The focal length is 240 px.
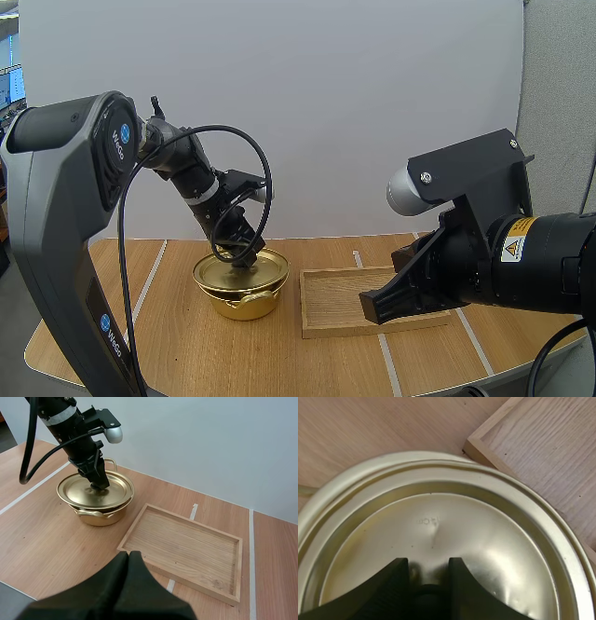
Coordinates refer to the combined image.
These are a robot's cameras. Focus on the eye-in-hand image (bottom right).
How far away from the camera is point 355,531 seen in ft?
0.448

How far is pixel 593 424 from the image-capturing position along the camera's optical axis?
0.222 meters

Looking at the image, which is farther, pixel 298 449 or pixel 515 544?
pixel 298 449

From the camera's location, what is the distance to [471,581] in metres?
0.097

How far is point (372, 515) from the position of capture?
0.454 ft

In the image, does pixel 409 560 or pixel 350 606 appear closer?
pixel 350 606

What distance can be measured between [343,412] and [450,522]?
0.516 ft

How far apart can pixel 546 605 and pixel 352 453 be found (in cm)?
19.3

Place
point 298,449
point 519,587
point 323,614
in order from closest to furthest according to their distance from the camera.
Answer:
point 323,614, point 519,587, point 298,449

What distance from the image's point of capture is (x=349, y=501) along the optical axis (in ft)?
0.440

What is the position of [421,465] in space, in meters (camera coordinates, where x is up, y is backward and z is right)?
(0.025, -0.138, -0.015)

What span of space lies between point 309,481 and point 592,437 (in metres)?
0.263

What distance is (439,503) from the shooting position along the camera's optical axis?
140 millimetres

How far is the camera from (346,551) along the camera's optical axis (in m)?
0.136

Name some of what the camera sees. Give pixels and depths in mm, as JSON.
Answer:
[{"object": "dark knob", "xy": [428, 612], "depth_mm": 114}]

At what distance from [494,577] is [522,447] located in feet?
0.438

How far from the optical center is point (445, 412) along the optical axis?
22.3 cm

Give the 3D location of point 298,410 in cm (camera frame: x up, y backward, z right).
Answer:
(8.8, -21.4, -13.3)
